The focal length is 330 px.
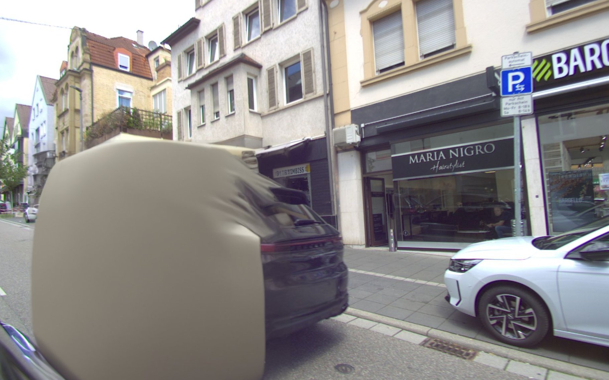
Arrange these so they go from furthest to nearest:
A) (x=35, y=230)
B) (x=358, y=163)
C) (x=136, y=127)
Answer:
(x=136, y=127)
(x=35, y=230)
(x=358, y=163)

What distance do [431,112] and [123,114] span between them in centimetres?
1983

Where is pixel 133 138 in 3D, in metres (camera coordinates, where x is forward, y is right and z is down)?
(21.50, -11.20, -3.28)

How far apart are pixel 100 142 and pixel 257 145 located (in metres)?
16.6

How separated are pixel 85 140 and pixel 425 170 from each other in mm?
26105

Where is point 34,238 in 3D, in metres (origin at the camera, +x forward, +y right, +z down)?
(12.76, -10.53, 1.83)

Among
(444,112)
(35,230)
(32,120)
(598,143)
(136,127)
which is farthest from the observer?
(32,120)

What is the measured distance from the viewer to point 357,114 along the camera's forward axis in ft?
32.6

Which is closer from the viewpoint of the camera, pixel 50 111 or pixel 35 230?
pixel 35 230

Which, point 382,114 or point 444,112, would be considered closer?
point 444,112

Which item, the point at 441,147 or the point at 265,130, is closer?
the point at 441,147

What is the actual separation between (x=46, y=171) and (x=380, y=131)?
36427 mm

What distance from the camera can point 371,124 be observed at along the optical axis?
961cm

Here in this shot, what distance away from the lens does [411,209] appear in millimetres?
9524

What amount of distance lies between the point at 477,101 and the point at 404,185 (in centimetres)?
548

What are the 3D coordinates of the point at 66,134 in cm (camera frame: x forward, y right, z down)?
(2658, -1941, -435)

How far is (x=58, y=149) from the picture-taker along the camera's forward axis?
27364 mm

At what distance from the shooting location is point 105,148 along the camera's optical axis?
22.6 meters

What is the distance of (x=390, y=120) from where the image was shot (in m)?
9.22

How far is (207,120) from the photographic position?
1330 centimetres

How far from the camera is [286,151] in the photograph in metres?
11.6

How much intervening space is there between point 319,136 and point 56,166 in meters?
31.2

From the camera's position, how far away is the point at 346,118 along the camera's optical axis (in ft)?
33.3
